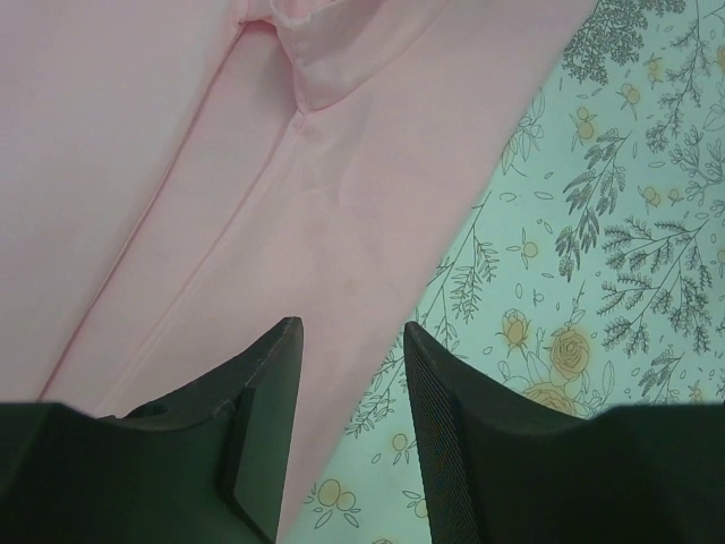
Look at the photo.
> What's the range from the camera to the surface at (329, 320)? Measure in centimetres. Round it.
Around 23 centimetres.
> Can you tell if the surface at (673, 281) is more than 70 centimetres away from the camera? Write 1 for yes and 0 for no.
0
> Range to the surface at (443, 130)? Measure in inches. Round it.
10 inches.
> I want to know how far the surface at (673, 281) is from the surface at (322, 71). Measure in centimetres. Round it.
They're about 25 centimetres apart.
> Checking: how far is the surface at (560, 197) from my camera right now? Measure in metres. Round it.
Approximately 0.27 metres.
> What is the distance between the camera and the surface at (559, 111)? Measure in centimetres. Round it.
I'd say 27 centimetres.
